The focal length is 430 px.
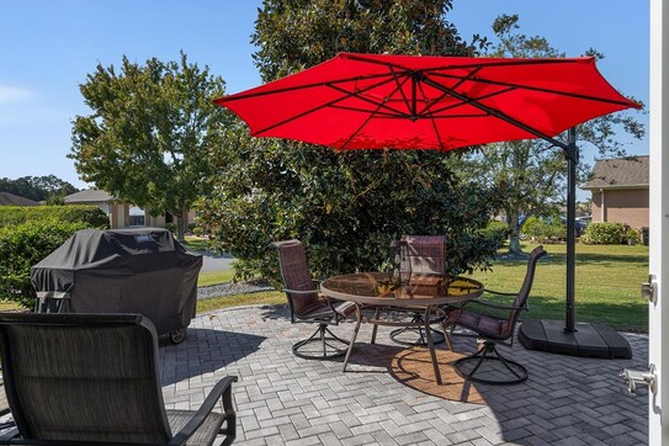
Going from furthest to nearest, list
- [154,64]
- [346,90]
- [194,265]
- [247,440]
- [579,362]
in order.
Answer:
[154,64], [194,265], [579,362], [346,90], [247,440]

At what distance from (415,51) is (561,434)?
544cm

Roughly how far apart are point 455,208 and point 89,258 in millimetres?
5676

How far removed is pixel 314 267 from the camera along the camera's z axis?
781 cm

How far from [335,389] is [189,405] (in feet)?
4.47

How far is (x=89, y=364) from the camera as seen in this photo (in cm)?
191

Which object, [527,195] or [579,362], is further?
[527,195]

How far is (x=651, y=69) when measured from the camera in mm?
1496

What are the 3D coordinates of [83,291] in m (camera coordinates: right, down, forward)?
(-2.71, 0.74, 4.82)

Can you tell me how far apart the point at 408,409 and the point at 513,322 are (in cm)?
138

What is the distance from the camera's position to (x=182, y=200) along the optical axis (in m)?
24.3

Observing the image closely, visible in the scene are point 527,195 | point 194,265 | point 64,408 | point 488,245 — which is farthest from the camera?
point 527,195

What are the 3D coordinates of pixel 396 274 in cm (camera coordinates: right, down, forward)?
(84, 69, 587)

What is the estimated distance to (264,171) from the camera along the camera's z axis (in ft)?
26.4

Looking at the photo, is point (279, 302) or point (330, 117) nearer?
point (330, 117)

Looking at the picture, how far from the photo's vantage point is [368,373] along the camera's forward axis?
473 centimetres

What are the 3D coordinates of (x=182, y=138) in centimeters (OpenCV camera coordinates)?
(-826, -463, 2402)

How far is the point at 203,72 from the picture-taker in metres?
24.9

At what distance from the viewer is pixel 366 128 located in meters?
5.52

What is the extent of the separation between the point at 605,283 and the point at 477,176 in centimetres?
888

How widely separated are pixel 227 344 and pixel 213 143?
14.2ft

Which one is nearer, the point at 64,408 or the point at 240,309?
the point at 64,408

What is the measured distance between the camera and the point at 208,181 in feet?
28.4
